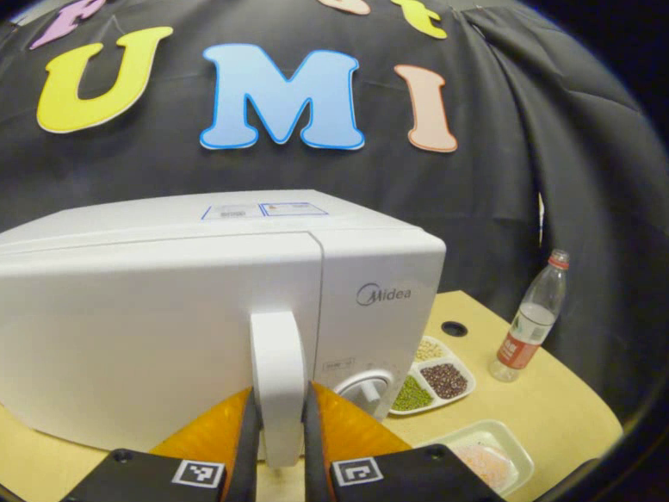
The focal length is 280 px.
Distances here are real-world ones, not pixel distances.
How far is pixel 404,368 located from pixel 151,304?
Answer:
A string stretched from pixel 404,368 to pixel 151,304 would measure 16.0 cm.
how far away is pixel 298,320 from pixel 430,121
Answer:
The Euclidean distance from pixel 430,121 to pixel 298,320 measures 72.1 cm.
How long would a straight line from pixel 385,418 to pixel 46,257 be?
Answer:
The straight-line distance between pixel 385,418 and pixel 46,257 is 37.0 cm.
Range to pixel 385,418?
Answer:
The z-distance from the camera to pixel 385,418 is 27.6 cm.
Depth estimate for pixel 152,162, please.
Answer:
Pixel 152,162 is at a depth of 42.5 cm.
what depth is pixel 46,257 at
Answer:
Relative to the camera, pixel 46,257 sits at a depth of 8.1 cm.
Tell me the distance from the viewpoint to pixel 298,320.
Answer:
The camera is separated from pixel 298,320 by 12.7 cm.
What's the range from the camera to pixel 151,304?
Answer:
Pixel 151,304 appears at a camera distance of 10.0 cm.
